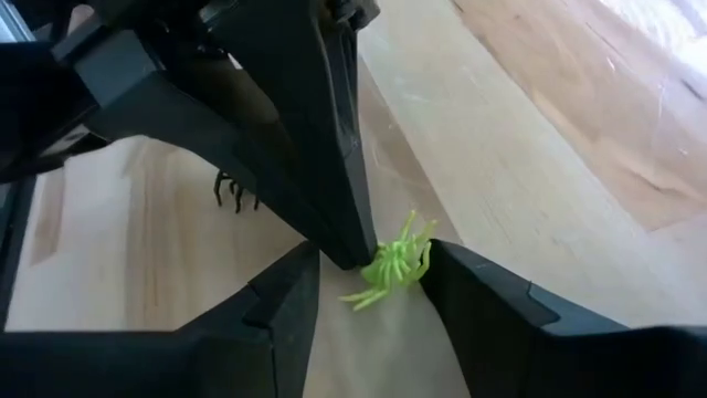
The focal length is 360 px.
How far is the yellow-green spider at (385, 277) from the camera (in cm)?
10.1
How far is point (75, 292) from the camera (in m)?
0.13
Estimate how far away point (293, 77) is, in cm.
8.6
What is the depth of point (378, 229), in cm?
10.8
